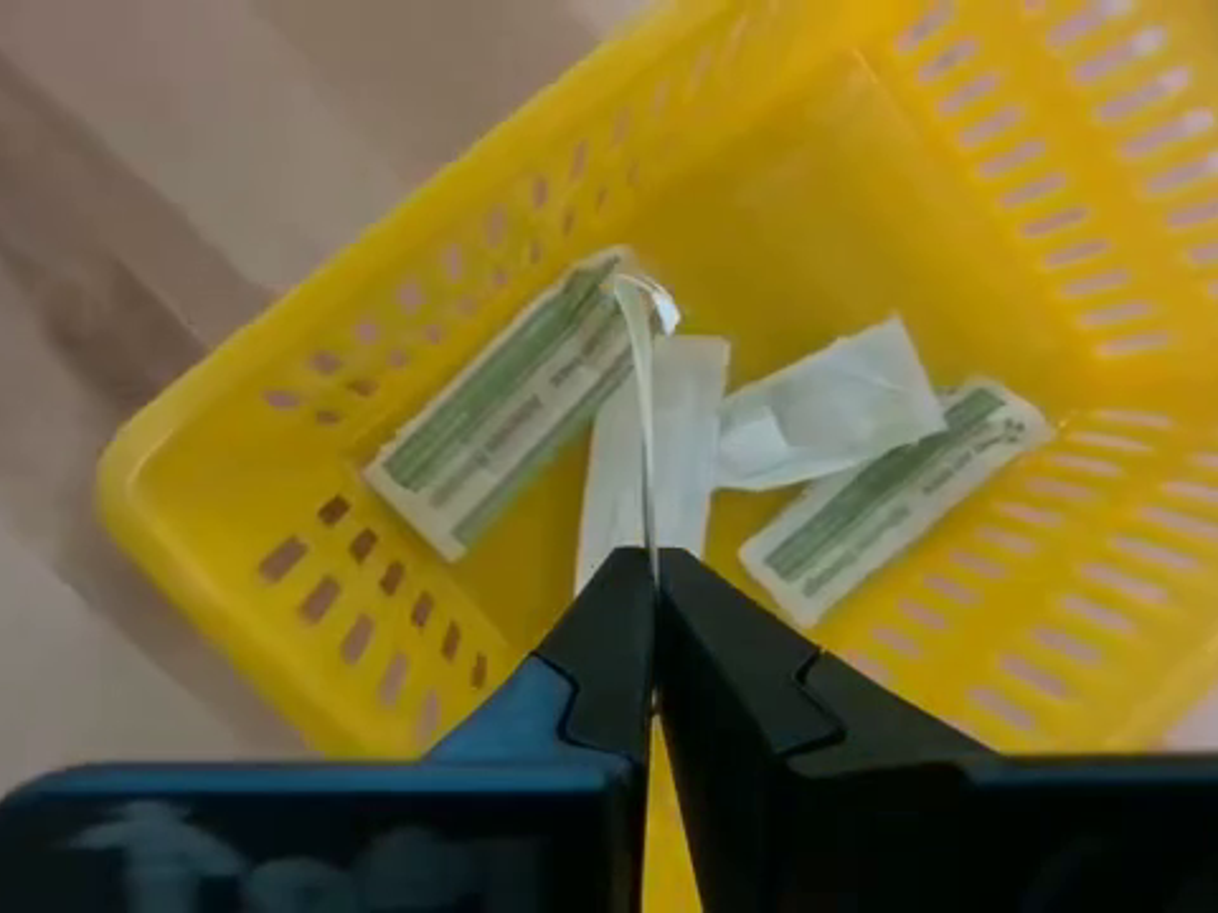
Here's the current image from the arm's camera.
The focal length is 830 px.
Horizontally in the image, is the yellow bin located at 1077,178 on the left or the right of the plain white packet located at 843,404?
Right

In the robot's view, is the plain white packet narrower than 5.2 cm?
Yes

Which way in the image, up or down, should the robot move the plain white packet to put it at the yellow bin located at 1077,178?
Up

